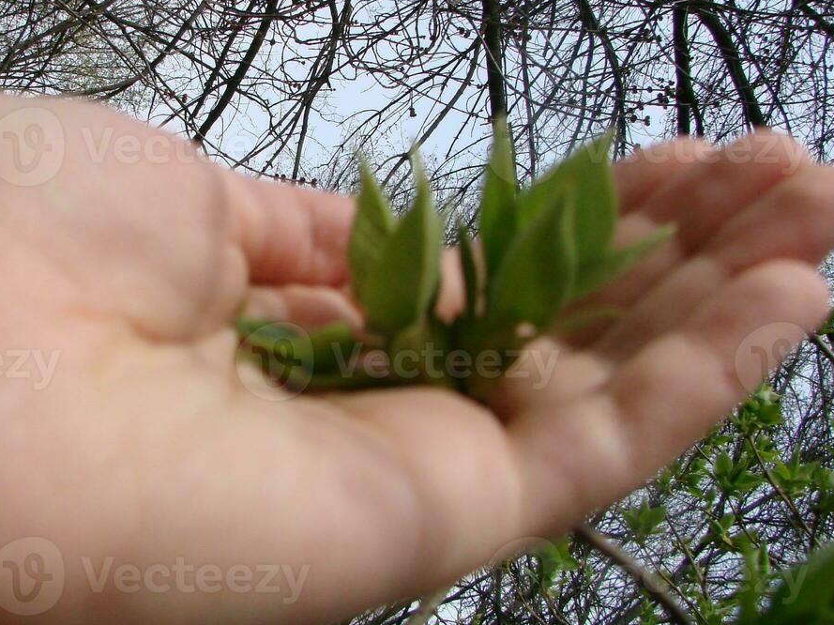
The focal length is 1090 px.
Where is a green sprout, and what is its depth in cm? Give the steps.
Position in the image: (495, 281)
Edges: (267, 369), (616, 204)
Size in the image = sqrt((616 - 267)^2 + (369 - 204)^2) = 386 px
True size: about 6.4 cm
Distance from the camera = focal length * true size / size in the image = 1090 * 6.4 / 386 = 18.1 cm
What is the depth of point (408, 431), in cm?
18.3
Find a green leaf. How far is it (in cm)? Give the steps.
Position in the image: (405, 266)
Edges: (385, 333), (417, 159)
Size in the image = sqrt((417 - 385)^2 + (333 - 159)^2) = 177 px
True size: about 2.8 cm
Distance from the camera = focal length * true size / size in the image = 1090 * 2.8 / 177 = 17.2 cm
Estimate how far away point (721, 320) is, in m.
0.190
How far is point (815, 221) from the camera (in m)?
0.197
